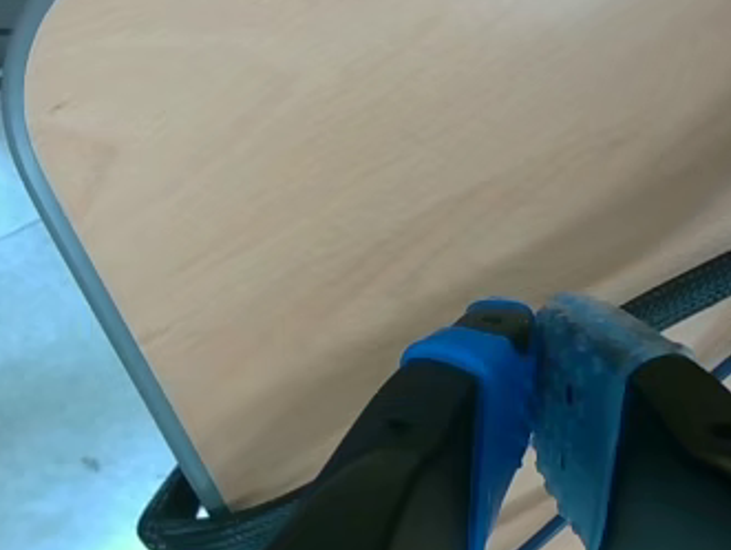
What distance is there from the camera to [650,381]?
0.326 ft

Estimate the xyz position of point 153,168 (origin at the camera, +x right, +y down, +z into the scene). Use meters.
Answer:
(-0.064, -0.032, 0.273)

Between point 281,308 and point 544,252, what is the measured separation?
88 mm

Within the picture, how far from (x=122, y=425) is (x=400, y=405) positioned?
1.038 m

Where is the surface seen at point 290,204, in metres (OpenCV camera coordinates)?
(-0.023, -0.022, 0.277)

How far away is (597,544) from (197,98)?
0.197 metres

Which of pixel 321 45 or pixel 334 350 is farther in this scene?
pixel 334 350

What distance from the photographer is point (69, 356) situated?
105.8 cm

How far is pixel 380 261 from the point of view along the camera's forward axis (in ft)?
0.927

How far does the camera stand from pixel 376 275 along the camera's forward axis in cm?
28.4

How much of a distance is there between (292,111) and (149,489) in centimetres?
92.0

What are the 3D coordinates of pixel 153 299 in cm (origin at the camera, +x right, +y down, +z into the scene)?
(-6.6, 0.8, 28.2)

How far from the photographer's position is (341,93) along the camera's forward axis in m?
0.271

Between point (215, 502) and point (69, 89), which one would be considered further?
point (215, 502)

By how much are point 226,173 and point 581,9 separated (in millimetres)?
122

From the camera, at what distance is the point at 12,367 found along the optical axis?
3.470 feet

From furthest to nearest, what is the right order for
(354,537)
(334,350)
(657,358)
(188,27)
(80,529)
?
(80,529) > (334,350) > (188,27) > (657,358) > (354,537)

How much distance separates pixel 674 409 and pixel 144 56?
21.3 cm

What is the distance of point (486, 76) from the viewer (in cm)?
27.2

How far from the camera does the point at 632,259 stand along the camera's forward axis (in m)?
0.288

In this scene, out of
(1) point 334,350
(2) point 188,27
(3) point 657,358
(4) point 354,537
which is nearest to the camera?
(4) point 354,537

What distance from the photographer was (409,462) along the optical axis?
8.7 cm

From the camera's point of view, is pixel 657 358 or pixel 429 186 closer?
pixel 657 358
